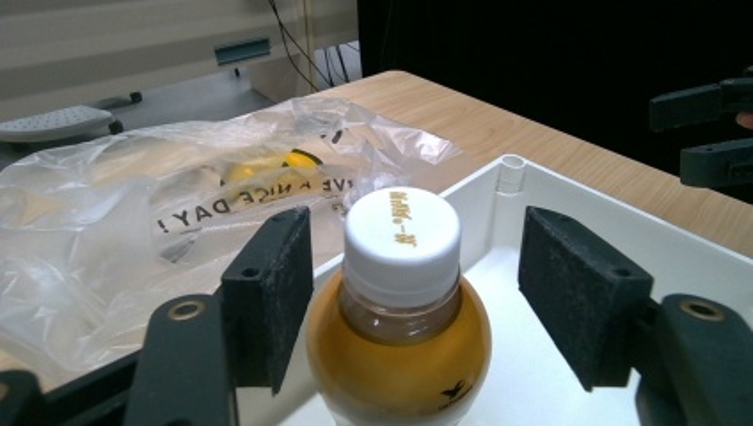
In top-left-origin pixel coordinates, is the y of the bottle near (398,332) minus the y of the ribbed white screw cap near (400,261) negative or positive? Positive.
With image rows numbered from the top starting at zero, is the row number of the ribbed white screw cap near (400,261) larger than that of the bottle near (398,332)? No.
